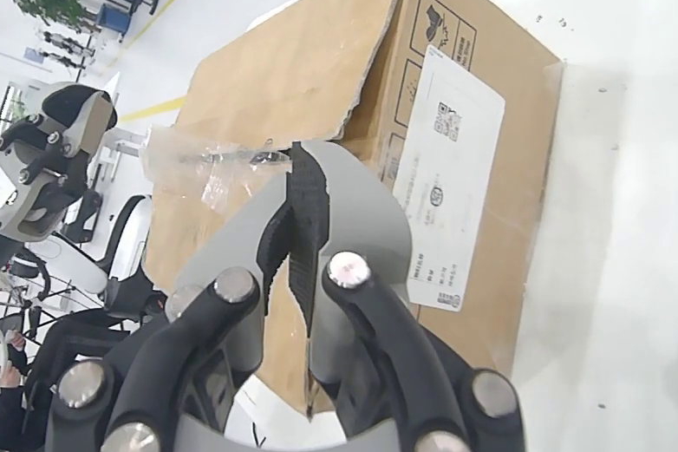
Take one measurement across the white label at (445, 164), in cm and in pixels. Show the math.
Actual span ≈ 12.5 cm
Edges: (415, 303), (467, 70)
Span in the image = √((467 - 415)² + (303 - 70)²) = 239 px
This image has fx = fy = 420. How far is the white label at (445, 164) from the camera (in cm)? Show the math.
Distance from the camera = focal length × actual span / span in the image = 420 × 12.5 / 239 = 22.0 cm
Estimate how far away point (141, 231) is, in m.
2.25
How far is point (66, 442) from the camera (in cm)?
6.2
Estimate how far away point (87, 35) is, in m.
6.16
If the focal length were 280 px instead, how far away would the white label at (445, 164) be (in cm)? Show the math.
Distance from the camera = focal length × actual span / span in the image = 280 × 12.5 / 239 = 14.6 cm
